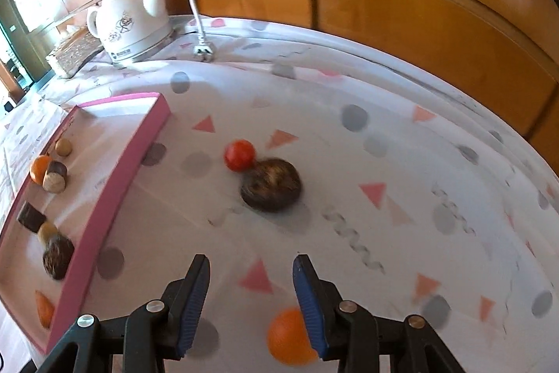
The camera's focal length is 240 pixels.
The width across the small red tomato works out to 2.7 cm.
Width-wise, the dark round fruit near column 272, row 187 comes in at 4.8 cm.
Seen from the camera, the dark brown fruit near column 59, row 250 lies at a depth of 16.5 cm.
